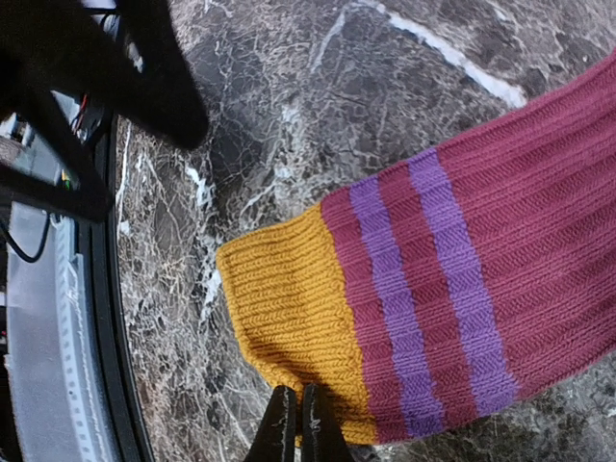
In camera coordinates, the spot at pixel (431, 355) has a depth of 3.0 in.
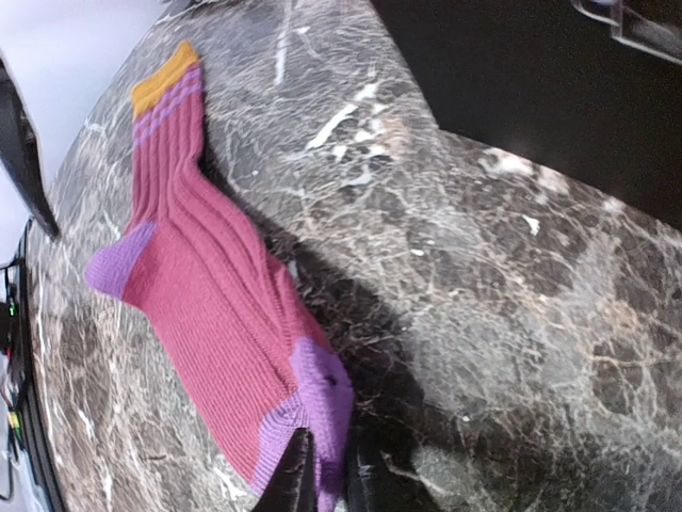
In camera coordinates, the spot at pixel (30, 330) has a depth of 11.7 in.
